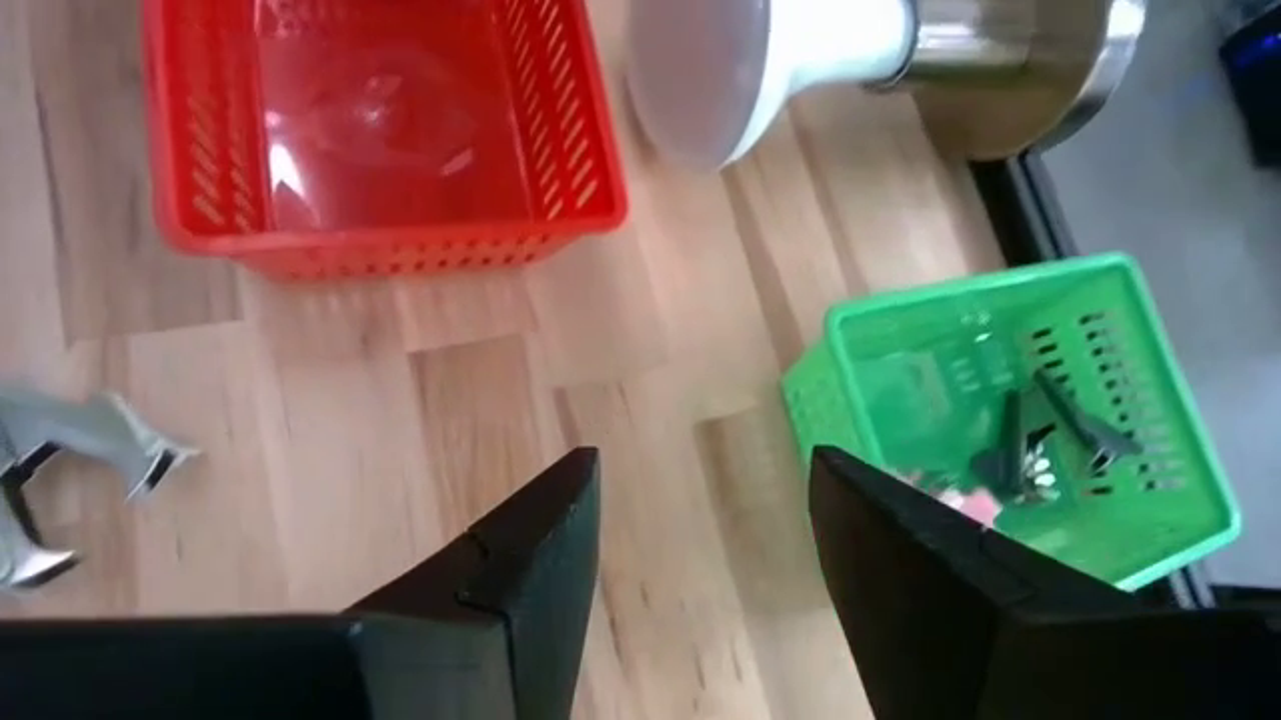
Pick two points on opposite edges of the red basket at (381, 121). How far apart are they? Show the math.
Real size ~ 11.4 cm
Edges: (151, 140), (615, 140)
Size in the image = 615 - 151 = 464 px
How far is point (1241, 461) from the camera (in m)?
1.70
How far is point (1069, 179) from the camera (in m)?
1.76
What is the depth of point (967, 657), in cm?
6.3
